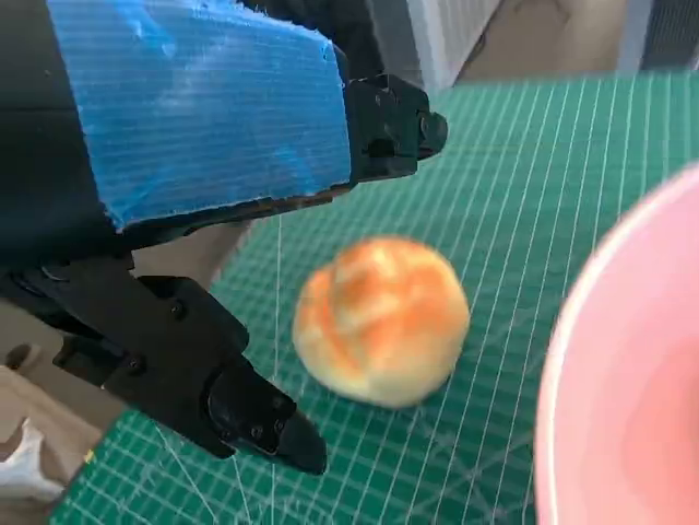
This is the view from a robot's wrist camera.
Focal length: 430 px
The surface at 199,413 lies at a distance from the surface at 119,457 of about 0.167 meters.
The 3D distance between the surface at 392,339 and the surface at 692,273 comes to 0.095 meters.
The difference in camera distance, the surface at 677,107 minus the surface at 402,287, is 0.079 meters.
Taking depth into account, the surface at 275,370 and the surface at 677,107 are 0.278 meters apart.
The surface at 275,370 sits 0.219 meters from the camera.
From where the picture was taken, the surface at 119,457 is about 0.213 meters away.
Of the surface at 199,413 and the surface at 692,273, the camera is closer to the surface at 199,413.
